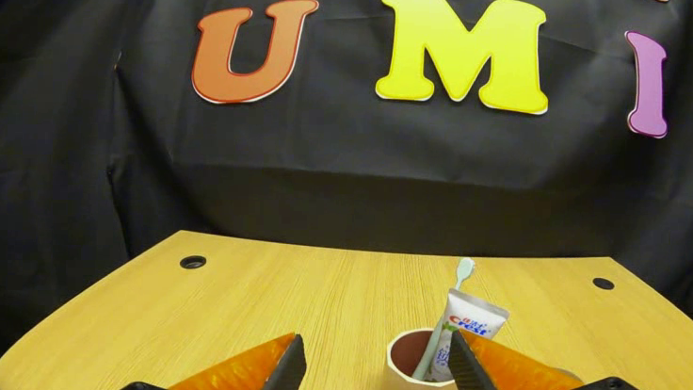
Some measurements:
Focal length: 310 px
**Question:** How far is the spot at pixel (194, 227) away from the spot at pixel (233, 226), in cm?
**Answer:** 12.5

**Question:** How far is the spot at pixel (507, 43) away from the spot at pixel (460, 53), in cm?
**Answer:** 10.5

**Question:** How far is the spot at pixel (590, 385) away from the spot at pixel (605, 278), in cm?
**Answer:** 58.1

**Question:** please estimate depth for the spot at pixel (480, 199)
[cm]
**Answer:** 53.2

